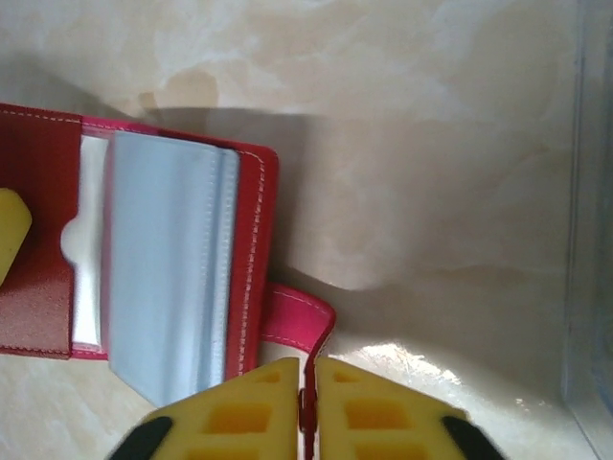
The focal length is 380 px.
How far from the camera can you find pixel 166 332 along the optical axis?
0.404ft

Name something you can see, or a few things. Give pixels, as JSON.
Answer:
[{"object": "clear plastic rack", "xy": [586, 240]}]

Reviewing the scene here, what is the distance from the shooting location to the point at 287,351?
127mm

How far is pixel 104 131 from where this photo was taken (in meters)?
0.140

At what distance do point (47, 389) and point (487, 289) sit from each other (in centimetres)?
24.2

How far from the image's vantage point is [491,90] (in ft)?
0.292

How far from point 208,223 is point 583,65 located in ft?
0.323

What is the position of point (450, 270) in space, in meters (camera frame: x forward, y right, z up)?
(0.100, 0.038, -0.010)

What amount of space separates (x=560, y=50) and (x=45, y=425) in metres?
0.298

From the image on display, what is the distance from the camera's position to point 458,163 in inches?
3.73

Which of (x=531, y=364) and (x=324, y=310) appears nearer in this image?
(x=531, y=364)

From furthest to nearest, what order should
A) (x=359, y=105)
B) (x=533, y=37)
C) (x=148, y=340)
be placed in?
(x=148, y=340) → (x=359, y=105) → (x=533, y=37)

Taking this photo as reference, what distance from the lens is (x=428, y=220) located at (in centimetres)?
10.0

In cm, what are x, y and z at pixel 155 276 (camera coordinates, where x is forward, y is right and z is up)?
(12.3, -4.9, -1.4)

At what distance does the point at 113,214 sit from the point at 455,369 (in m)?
0.123

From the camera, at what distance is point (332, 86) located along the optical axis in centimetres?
10.7

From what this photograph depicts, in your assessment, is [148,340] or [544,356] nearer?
[544,356]

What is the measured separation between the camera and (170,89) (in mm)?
136
